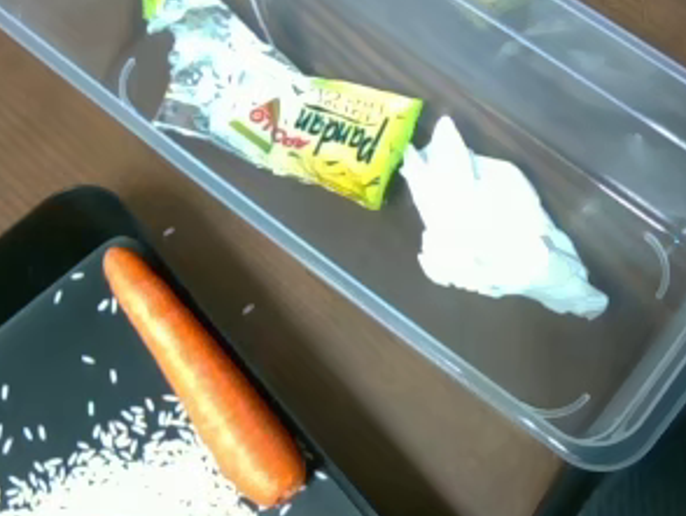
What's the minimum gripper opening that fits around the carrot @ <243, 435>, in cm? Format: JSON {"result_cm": 2.6}
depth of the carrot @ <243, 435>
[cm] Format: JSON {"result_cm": 31.0}
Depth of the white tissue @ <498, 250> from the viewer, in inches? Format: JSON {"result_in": 12.4}
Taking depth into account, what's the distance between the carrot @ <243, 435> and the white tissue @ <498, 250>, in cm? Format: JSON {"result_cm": 12.9}
